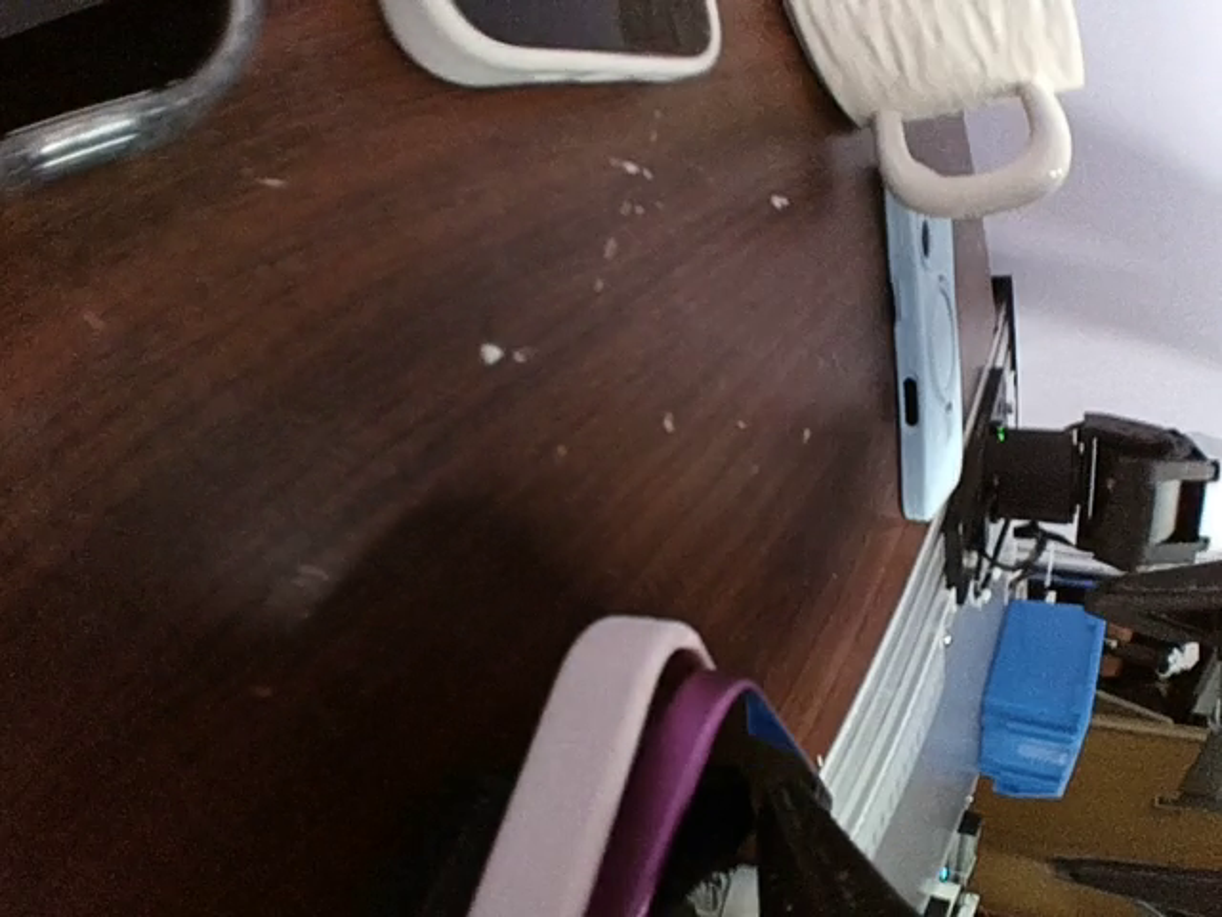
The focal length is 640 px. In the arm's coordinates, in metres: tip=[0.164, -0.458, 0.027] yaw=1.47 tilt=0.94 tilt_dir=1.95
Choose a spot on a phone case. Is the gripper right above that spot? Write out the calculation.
Phone case: at (440, 39)
Where the gripper would land: (635, 812)
Error right in the picture ≈ -0.031 m
Error up in the picture ≈ 0.111 m
Picture right, in the arm's axes = (cos(yaw), sin(yaw)) = (cos(1.47), sin(1.47)) = (0.101, 0.995)
Picture up, in the arm's axes = (-sin(yaw), cos(yaw)) = (-0.995, 0.101)
Move = error right × picture right + error up × picture up = -0.031 × (0.101, 0.995) + 0.111 × (-0.995, 0.101) = (-0.114, -0.020) m
New position = tip + move = (0.164, -0.458) + (-0.114, -0.020) = (0.050, -0.478) m
Length of the move = √((-0.114)² + (-0.020)²) = 0.116 m
Lined up (within 0.02 m)? 0.116 ≥ 0.02, so no
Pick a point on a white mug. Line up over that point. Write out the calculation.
White mug: at (898, 62)
Where the gripper would land: (635, 812)
Error right in the picture ≈ 0.103 m
Error up in the picture ≈ 0.175 m
Picture right, in the arm's axes = (cos(yaw), sin(yaw)) = (cos(1.47), sin(1.47)) = (0.101, 0.995)
Picture up, in the arm's axes = (-sin(yaw), cos(yaw)) = (-0.995, 0.101)
Move = error right × picture right + error up × picture up = 0.103 × (0.101, 0.995) + 0.175 × (-0.995, 0.101) = (-0.164, 0.120) m
New position = tip + move = (0.164, -0.458) + (-0.164, 0.120) = (0.000, -0.338) m
Length of the move = √((-0.164)² + 0.120²) = 0.203 m
Already lined up (within 0.02 m)? 0.203 ≥ 0.02, so no
